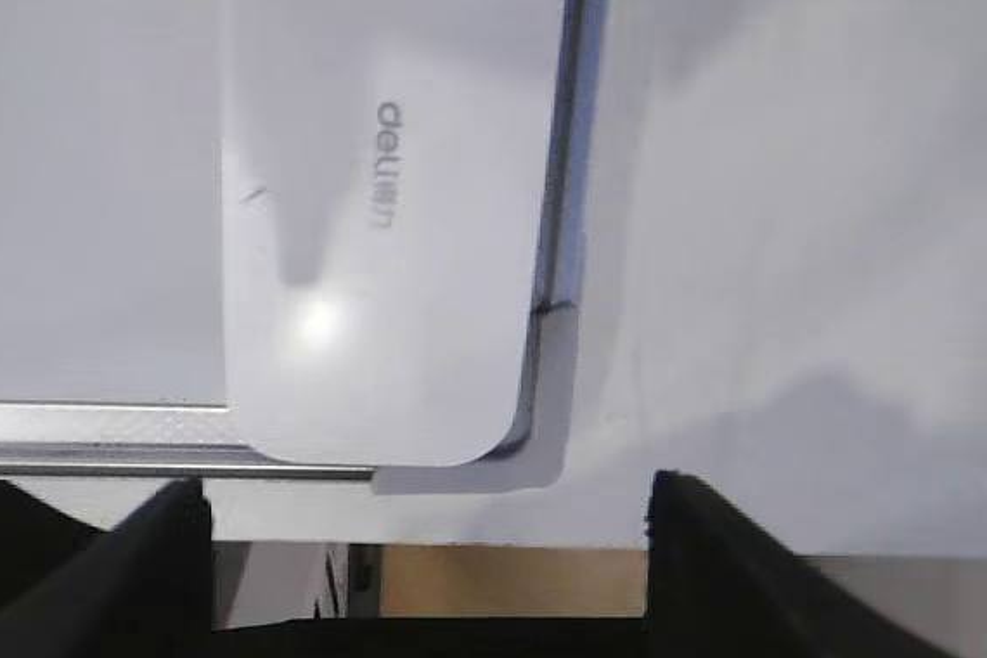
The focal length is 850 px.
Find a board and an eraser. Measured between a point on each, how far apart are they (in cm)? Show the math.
Board: at (51, 177), depth ≈ 19.1 cm
Eraser: at (381, 229), depth ≈ 16.2 cm
Gap in the image plane ≈ 7.7 cm
Depth gap = 19.1 - 16.2 = 2.9 cm
Total distance = √(gap in the image plane² + depth gap²) = √(7.7² + 2.9²) = 8.2 cm
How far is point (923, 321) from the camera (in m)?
0.223
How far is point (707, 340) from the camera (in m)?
0.221
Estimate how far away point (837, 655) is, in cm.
7.5
